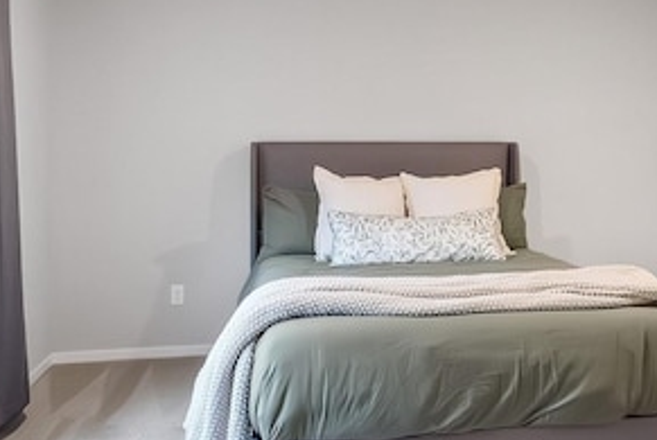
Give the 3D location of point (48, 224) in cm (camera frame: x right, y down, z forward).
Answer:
(-155, 1, 384)

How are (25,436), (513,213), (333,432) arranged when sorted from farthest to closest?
(513,213) > (25,436) > (333,432)

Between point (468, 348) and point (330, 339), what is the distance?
1.37ft

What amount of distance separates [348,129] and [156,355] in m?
1.74

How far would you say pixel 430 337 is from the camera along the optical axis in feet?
6.43

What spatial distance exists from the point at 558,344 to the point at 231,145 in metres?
2.47

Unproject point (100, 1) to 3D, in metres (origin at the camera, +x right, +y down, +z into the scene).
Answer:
(-1.30, -1.28, 3.78)

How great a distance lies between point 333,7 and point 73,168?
70.0 inches

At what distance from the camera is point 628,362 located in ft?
6.43

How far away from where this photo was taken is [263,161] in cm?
382

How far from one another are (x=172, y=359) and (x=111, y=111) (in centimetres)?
148

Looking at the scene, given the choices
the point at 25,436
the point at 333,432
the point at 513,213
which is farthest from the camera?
the point at 513,213

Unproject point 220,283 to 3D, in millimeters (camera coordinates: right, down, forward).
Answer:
(-616, 357, 3949)

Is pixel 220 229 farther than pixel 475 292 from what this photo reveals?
Yes

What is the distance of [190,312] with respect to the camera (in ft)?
13.0

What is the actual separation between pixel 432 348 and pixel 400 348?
10 centimetres

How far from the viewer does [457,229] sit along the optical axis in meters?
3.17

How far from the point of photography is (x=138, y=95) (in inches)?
151

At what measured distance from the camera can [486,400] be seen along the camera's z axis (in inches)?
76.7

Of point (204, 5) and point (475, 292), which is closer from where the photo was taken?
point (475, 292)

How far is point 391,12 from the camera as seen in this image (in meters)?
3.89

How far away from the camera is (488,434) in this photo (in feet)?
6.58

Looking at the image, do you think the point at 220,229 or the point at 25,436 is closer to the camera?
the point at 25,436
